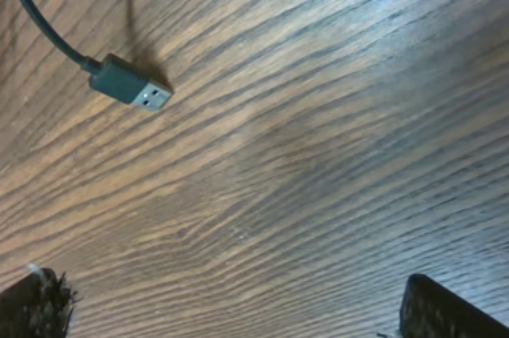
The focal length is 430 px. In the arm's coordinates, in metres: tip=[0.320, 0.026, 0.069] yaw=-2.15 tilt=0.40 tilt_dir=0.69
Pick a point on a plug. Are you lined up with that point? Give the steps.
Plug: pixel (124, 83)
Where the gripper would land: (319, 169)
Offset right in the image ≈ -0.075 m
Offset up in the image ≈ 0.030 m
Image right, in the arm's axes = (cos(yaw), sin(yaw)) = (cos(-2.15), sin(-2.15)) = (-0.547, -0.837)
Image up, in the arm's axes = (-sin(yaw), cos(yaw)) = (0.837, -0.547)
Move = offset right × image right + offset up × image up = -0.075 × (-0.547, -0.837) + 0.030 × (0.837, -0.547) = (0.066, 0.046) m
New position = tip + move = (0.320, 0.026) + (0.066, 0.046) = (0.386, 0.072) m
Distance to move = √(0.066² + 0.046²) = 0.080 m
Lined up (within 0.02 m)? 0.080 ≥ 0.02, so no
